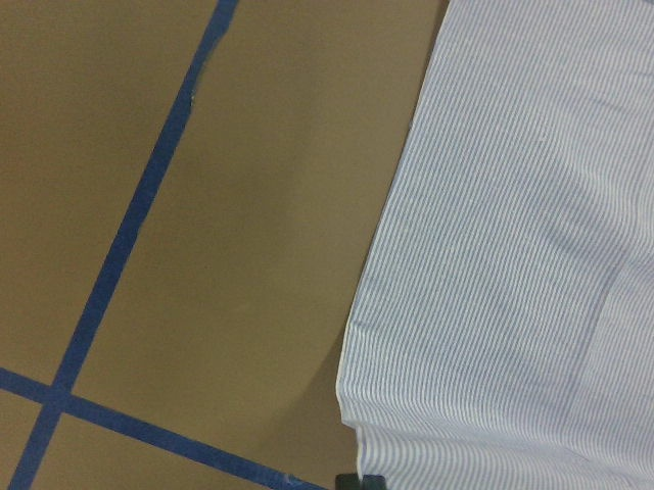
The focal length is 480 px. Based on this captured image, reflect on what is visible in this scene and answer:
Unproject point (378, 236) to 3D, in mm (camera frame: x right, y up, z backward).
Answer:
(26, 6, -241)

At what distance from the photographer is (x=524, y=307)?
0.808ft

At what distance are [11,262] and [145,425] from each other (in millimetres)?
102

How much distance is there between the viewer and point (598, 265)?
0.813ft

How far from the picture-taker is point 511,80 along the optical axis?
0.799ft

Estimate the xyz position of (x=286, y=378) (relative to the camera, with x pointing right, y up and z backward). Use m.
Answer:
(-0.021, -0.067, -0.245)

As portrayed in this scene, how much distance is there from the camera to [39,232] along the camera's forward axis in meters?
0.229

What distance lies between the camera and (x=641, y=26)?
0.254 metres

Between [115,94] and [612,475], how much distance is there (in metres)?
0.319

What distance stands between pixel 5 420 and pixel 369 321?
0.182 meters

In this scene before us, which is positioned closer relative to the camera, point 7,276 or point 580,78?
point 7,276

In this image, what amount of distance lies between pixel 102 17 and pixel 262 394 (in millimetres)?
202

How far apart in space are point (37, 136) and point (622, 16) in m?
0.306

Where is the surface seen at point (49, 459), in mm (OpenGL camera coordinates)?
(-135, -103, -230)

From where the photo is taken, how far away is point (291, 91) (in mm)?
241

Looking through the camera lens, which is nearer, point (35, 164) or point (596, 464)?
point (35, 164)

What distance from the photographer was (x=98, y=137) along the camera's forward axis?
231 millimetres

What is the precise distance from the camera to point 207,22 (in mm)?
234

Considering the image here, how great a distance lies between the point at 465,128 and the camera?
242 mm

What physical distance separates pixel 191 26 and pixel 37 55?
2.92 inches
